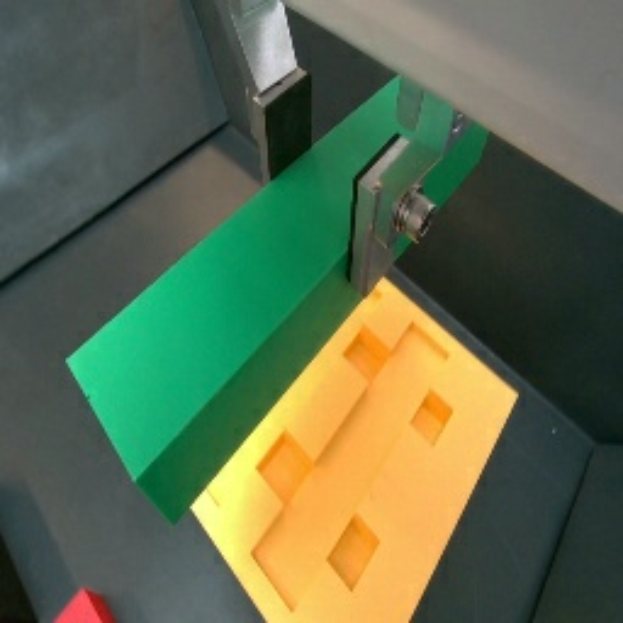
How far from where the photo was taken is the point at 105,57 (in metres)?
0.47

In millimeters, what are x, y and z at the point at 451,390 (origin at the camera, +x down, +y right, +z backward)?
(50, 124, -319)

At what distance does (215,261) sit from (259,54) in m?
0.05

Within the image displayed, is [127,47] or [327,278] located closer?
[327,278]

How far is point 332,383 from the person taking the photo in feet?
1.05

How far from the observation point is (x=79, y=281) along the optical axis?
1.391ft

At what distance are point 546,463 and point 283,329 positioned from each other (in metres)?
0.34

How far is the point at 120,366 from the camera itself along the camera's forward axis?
103 mm

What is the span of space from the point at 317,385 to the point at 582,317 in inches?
9.02

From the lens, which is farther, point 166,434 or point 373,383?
point 373,383

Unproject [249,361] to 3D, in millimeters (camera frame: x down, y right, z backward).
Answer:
(11, -16, -108)

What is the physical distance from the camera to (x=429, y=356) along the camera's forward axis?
346mm

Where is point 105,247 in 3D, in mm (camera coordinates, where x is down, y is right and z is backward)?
(-57, -236, -448)

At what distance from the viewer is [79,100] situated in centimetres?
45.2

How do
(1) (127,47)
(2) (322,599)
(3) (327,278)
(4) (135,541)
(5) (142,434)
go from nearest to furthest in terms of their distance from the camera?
(5) (142,434) < (3) (327,278) < (2) (322,599) < (4) (135,541) < (1) (127,47)

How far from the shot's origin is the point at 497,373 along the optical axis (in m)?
0.39

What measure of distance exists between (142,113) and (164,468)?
19.16 inches

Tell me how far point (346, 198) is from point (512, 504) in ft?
0.99

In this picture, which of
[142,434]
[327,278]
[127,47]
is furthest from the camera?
[127,47]

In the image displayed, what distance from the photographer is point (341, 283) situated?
131 millimetres

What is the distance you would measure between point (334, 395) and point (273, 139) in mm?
210

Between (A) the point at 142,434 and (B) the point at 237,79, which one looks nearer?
(A) the point at 142,434

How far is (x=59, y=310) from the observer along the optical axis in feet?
1.33
